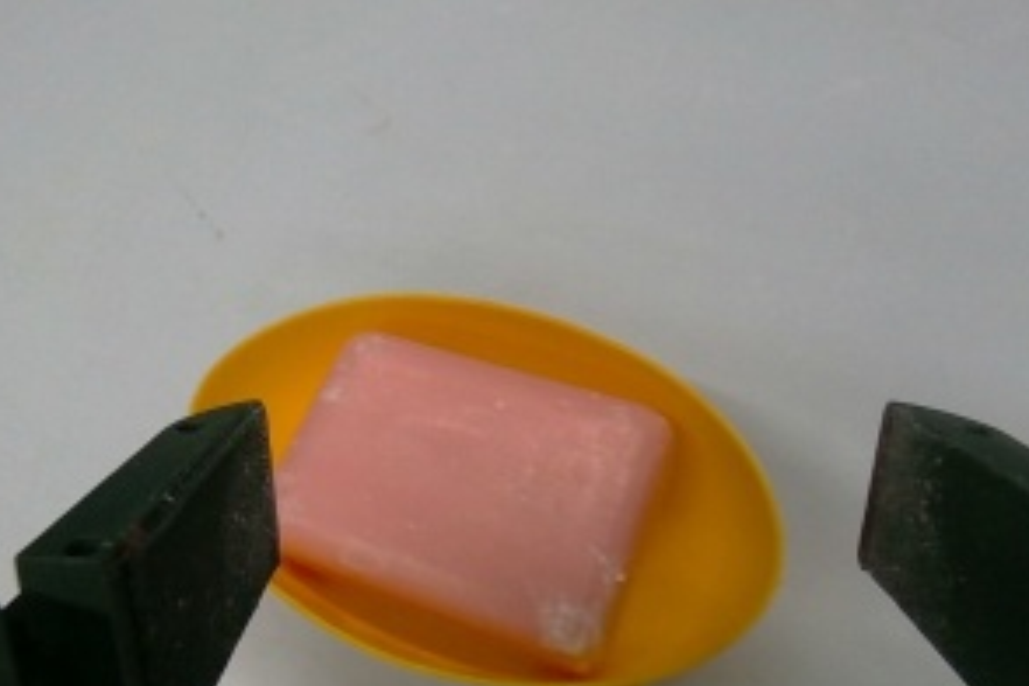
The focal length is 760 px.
Determine whether the soap bar is narrower than 8.6 centimeters. (Y/N) Y
how long is the thing, the soap bar
(Unit: centimetres) 7.4
How far off is the soap bar from whoever took this picture? (Unit: centimetres) 15.3
Depth to the yellow dish, please. (Unit: centimetres) 14.8
